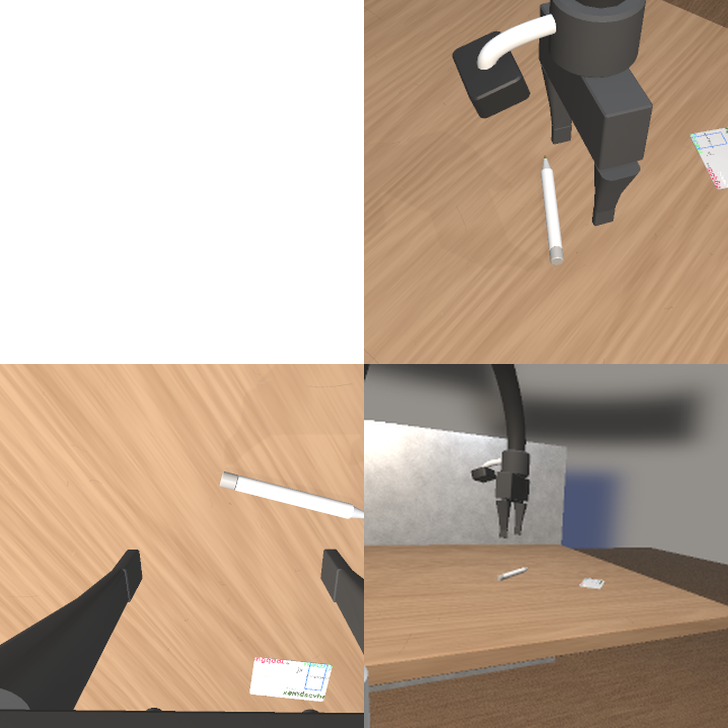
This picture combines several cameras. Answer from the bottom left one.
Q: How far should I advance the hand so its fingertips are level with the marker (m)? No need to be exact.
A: 0.10
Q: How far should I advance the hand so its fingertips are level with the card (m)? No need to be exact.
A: 0.11
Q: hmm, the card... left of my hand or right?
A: right
